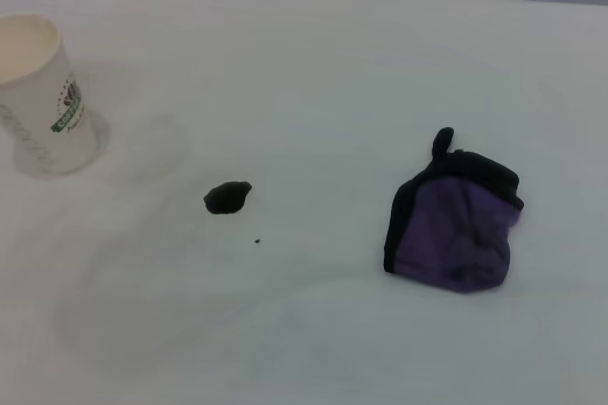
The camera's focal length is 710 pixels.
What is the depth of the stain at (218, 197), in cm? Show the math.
Physical size ≈ 3.7 cm
Endpoints: (203, 197), (245, 197)
Size in pixels = 245 − 203 = 42 px
Distance from the camera = focal length × physical size / size in pixels = 710 × 3.7 / 42 = 62.5 cm
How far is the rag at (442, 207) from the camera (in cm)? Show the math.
Physical size ≈ 10.1 cm
Endpoints: (395, 196), (514, 224)
Size in pixels = √((514 − 395)² + (224 − 196)²) = 122 px
Distance from the camera = focal length × physical size / size in pixels = 710 × 10.1 / 122 = 58.8 cm
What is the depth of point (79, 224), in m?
0.610
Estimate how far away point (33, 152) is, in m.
0.617
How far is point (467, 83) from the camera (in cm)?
67.5
